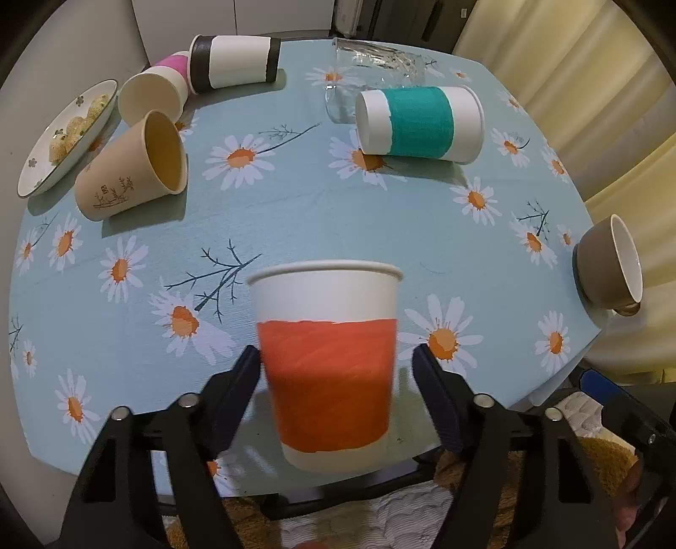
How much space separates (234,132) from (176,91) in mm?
75

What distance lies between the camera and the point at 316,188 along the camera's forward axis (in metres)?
0.184

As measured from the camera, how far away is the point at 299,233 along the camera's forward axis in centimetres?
17.3

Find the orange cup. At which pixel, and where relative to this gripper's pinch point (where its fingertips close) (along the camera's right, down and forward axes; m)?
(328,358), offset (-0.004, -0.007, -0.039)

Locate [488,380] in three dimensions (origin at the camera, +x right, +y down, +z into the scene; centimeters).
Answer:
(11.0, 7.2, 16.2)

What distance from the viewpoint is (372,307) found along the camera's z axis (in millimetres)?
97

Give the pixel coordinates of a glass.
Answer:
(372, 59)

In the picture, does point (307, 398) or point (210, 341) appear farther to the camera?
point (210, 341)

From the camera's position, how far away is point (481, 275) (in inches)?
7.21

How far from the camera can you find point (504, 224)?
0.201 m

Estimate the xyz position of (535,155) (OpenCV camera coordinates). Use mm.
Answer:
(264, -172, 247)

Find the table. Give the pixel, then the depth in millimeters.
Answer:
[295, 198], 180 millimeters

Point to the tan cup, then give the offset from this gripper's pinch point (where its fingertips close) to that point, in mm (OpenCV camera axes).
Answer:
(135, 169), offset (-129, -107, -14)

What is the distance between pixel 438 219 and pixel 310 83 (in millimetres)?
200

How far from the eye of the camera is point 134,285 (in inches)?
5.81

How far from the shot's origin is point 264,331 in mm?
103

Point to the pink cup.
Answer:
(158,89)

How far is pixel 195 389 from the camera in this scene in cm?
13.8

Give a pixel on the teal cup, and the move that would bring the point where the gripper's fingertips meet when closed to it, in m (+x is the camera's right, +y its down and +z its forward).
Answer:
(418, 122), offset (0.056, -0.148, 0.024)

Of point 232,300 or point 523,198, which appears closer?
point 232,300

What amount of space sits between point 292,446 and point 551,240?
293 millimetres

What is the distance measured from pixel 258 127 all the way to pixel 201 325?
0.569 ft

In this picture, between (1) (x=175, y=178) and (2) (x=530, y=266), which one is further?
(2) (x=530, y=266)
